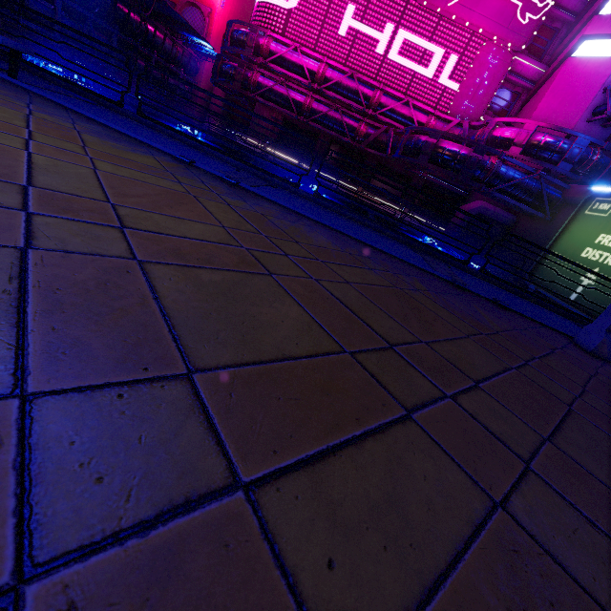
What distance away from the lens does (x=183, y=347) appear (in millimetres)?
1200

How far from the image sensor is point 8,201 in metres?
1.63

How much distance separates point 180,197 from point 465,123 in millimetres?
28349

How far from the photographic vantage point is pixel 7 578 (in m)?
0.53

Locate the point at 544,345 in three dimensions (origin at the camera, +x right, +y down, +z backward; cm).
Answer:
(307, 51, -393)

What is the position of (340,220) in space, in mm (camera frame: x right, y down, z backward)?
(858, -2104, -7523)

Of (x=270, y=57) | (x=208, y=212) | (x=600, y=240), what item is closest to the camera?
(x=208, y=212)

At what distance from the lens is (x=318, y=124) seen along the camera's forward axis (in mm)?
28031

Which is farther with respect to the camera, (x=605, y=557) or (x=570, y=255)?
(x=570, y=255)

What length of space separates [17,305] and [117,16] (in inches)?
1332

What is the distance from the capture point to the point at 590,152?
1811 cm

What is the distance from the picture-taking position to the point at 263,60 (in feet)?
83.1

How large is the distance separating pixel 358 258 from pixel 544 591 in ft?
11.1

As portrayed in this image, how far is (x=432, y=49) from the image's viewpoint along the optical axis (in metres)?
24.8

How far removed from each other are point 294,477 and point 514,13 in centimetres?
3575

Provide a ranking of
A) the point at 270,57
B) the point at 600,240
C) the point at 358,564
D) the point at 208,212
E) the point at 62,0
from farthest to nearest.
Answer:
the point at 270,57 → the point at 62,0 → the point at 600,240 → the point at 208,212 → the point at 358,564

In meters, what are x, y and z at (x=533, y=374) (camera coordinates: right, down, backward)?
(2.00, 0.61, -2.68)

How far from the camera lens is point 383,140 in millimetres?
25672

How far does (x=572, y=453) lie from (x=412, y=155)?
23956mm

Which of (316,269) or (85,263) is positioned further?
(316,269)

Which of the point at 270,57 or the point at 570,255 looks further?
the point at 270,57

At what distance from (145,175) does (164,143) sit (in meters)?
4.35

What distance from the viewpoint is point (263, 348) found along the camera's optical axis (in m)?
1.41
